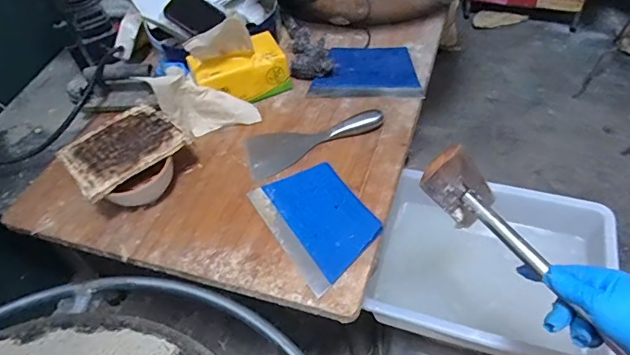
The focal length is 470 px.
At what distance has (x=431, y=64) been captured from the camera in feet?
2.738

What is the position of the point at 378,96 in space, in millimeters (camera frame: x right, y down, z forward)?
(107, -138, 799)

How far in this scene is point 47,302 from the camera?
63.1 centimetres

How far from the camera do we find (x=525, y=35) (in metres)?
1.804

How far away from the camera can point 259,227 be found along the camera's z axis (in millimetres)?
644

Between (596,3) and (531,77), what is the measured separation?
0.447 metres

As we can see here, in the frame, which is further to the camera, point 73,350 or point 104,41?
point 104,41

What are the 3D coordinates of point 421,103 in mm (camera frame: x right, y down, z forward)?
(174, -122, 772)

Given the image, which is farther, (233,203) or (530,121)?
(530,121)

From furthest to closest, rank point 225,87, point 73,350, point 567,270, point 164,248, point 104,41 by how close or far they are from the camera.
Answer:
point 104,41, point 225,87, point 164,248, point 73,350, point 567,270

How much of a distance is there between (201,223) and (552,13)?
5.517ft

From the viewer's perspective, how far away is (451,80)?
1592 millimetres

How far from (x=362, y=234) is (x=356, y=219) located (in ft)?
0.078

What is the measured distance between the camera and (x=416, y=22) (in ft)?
2.968

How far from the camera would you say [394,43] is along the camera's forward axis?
89.3 cm

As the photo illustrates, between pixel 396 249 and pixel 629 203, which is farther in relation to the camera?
pixel 629 203

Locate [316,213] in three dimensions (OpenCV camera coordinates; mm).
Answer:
(2, 49, 643)

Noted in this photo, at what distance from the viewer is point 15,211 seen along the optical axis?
71.0cm

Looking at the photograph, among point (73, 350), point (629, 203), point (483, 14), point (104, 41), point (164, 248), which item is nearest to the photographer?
point (73, 350)

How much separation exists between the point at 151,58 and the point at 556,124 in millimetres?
1208

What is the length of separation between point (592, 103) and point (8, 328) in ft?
5.410

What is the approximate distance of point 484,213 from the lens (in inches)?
21.01

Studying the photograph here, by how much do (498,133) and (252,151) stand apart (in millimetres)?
1007
